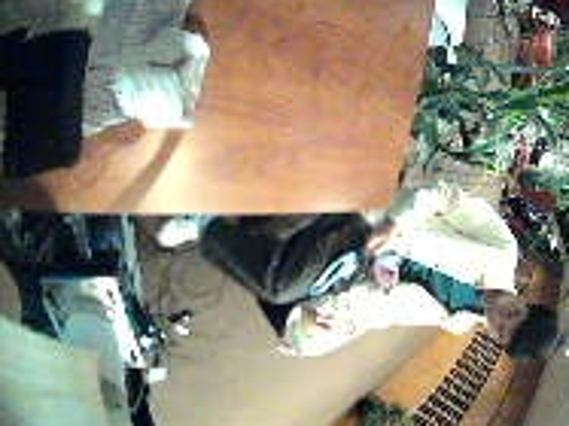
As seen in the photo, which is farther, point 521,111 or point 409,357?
point 409,357

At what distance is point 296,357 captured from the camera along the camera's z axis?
5.987 feet

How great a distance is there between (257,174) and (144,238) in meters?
0.913

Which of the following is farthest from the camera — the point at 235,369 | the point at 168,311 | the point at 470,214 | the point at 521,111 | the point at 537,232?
the point at 537,232

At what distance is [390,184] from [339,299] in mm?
394

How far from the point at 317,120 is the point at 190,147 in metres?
0.165

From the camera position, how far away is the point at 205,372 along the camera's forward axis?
1406mm

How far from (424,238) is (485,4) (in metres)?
3.453

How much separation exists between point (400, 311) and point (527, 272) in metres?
6.530

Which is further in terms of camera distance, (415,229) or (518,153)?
(518,153)

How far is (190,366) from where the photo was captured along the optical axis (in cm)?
132.7

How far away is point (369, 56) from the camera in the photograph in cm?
28.3

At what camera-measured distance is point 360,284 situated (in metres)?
0.645

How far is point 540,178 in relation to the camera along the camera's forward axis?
2360 mm

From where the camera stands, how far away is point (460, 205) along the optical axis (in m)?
0.639

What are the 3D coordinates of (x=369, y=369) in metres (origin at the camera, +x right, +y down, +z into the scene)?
(1.123, 2.357, 2.852)

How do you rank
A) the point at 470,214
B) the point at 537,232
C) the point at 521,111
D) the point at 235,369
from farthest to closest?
the point at 537,232 > the point at 235,369 > the point at 470,214 > the point at 521,111

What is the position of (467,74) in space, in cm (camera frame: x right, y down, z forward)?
(57.1, -45.3, 50.1)

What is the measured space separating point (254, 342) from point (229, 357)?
203 mm

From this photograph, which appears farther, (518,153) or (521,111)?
(518,153)

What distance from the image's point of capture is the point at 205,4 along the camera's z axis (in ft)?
0.588

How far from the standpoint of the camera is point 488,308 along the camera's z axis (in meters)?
0.503

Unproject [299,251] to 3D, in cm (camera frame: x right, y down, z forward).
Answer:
(4.1, 10.9, 65.1)
